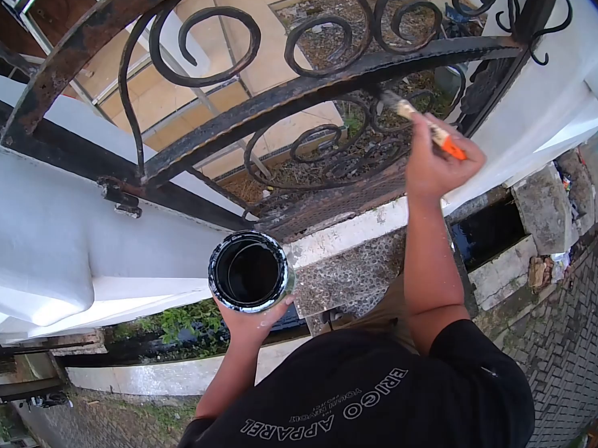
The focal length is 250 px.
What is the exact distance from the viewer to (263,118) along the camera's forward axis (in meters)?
0.31

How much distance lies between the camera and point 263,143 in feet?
4.06

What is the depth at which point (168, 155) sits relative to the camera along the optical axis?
0.32 meters

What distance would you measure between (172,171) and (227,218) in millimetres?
324

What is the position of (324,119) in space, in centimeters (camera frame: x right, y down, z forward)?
(13.6, -54.3, 121.2)

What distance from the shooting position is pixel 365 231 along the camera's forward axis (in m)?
1.16

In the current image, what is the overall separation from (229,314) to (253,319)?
0.117ft

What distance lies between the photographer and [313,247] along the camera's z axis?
1.19m

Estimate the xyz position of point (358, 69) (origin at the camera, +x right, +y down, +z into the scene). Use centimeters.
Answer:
(8.4, -21.5, 28.8)

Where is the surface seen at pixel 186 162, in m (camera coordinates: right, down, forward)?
(-0.164, -0.093, 0.331)

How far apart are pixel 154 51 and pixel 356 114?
1.23 metres

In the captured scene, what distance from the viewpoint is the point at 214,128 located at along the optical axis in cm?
31.2

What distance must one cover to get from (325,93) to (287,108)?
5.8 centimetres

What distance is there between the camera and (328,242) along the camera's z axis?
1177 millimetres

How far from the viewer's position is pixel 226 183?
1296mm

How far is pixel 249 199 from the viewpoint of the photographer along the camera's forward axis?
119.6 cm
